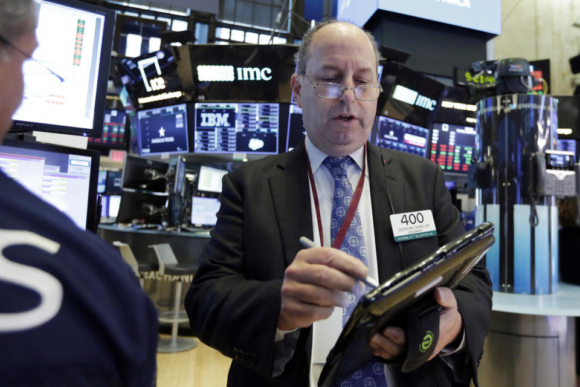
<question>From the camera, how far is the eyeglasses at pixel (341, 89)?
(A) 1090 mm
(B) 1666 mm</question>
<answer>A</answer>
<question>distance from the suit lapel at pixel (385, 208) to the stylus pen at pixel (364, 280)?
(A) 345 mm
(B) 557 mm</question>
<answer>A</answer>
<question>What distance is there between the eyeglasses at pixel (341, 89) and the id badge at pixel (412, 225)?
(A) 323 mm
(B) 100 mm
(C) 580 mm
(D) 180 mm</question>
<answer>A</answer>
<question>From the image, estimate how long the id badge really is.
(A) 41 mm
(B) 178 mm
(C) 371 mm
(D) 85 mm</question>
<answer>D</answer>
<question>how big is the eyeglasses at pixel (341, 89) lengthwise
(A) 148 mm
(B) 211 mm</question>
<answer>A</answer>
